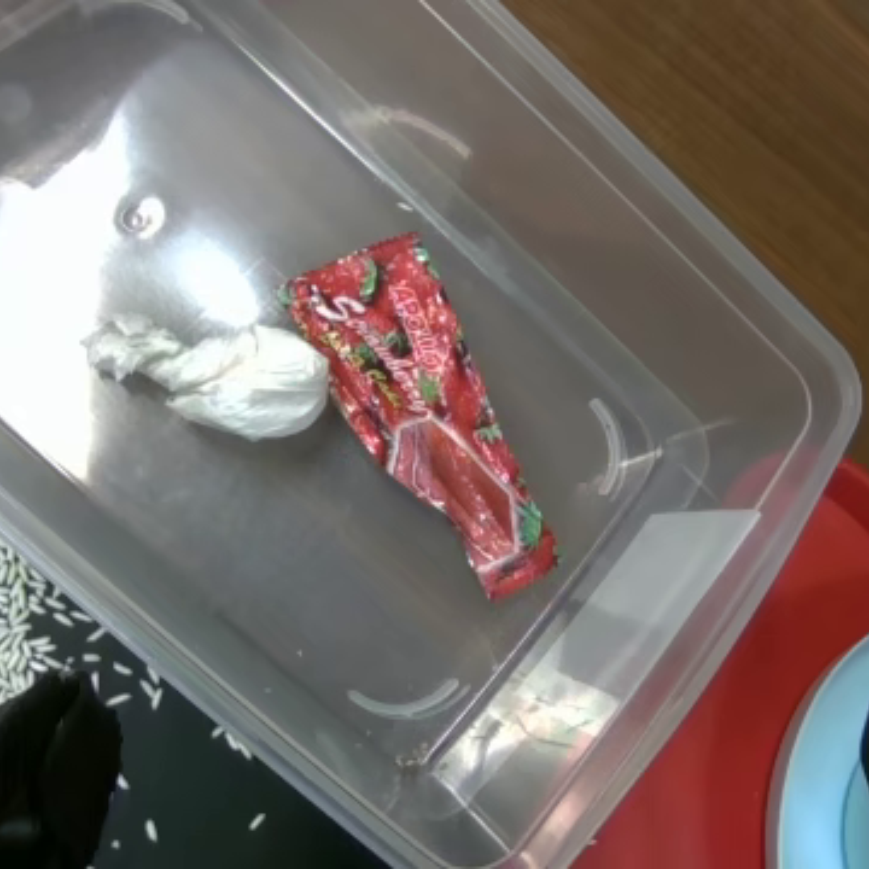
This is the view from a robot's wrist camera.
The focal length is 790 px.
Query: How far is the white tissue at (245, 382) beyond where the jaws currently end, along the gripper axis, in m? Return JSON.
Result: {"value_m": 0.16}
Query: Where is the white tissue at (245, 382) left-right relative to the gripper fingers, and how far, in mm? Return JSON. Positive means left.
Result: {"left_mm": 77}
